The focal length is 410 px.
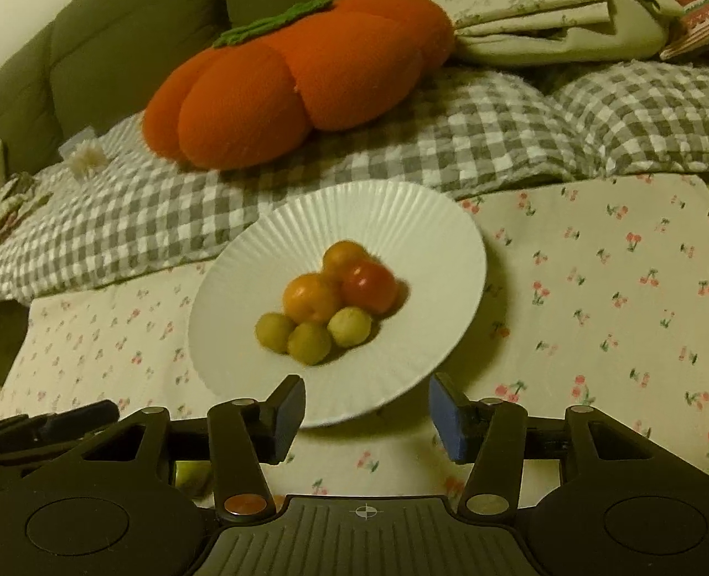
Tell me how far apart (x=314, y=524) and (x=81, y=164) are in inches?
28.28

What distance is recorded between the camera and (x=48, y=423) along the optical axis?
18.8cm

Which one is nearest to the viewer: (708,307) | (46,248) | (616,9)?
(708,307)

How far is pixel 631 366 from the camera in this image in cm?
20.1

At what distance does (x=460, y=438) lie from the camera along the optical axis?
3.68 inches

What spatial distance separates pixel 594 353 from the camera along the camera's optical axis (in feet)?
0.713

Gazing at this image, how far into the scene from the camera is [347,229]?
33.2 cm

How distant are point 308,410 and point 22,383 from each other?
413 millimetres

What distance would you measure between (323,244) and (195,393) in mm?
156

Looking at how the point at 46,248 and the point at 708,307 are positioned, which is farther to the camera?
the point at 46,248

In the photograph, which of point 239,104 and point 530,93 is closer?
point 239,104

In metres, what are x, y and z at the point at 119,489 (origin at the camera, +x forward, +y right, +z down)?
(0.055, -0.040, 0.034)

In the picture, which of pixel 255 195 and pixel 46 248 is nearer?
pixel 255 195

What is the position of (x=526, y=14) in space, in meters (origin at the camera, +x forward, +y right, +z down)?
(0.376, 0.198, -0.322)

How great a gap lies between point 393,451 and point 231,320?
15.1 cm

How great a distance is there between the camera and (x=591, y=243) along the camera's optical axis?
0.268 metres

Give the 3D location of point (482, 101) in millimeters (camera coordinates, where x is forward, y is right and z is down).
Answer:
(366, 126, -185)

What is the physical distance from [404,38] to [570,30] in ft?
0.692

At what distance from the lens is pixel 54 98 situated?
0.832 m

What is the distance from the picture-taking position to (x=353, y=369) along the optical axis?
0.245 metres

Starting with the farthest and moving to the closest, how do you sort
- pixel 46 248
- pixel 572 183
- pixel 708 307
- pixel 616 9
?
1. pixel 46 248
2. pixel 616 9
3. pixel 572 183
4. pixel 708 307

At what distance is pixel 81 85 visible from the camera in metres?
0.800

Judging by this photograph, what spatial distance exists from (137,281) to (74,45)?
87.0 cm
